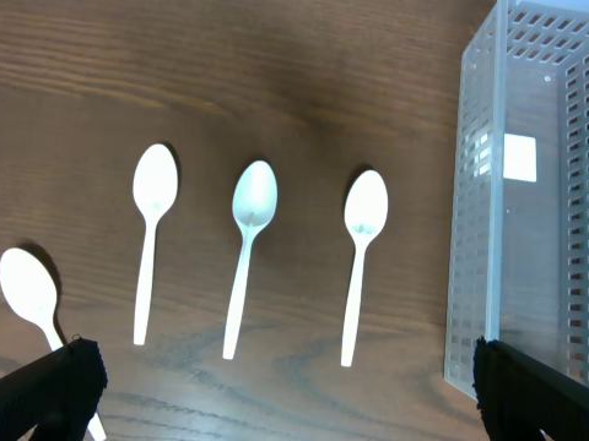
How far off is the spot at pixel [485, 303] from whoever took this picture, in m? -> Around 0.283 metres
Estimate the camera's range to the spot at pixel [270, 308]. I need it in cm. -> Around 33.7 centimetres
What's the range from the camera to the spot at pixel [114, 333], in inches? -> Around 12.7 inches
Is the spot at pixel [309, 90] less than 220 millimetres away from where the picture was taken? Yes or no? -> No
